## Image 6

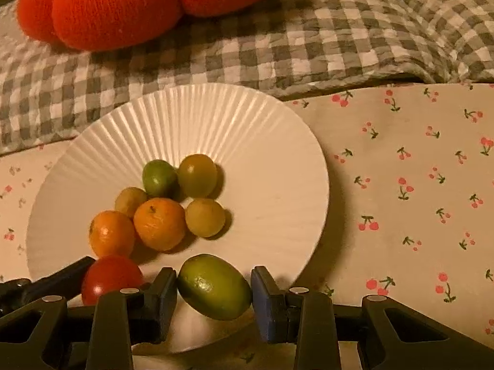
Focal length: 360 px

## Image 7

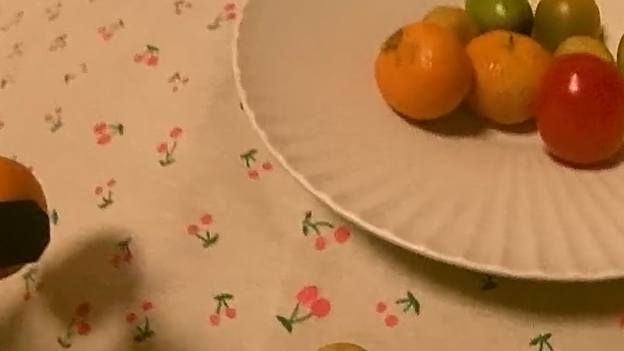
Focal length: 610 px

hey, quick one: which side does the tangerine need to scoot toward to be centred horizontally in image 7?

left

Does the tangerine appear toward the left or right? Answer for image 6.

left

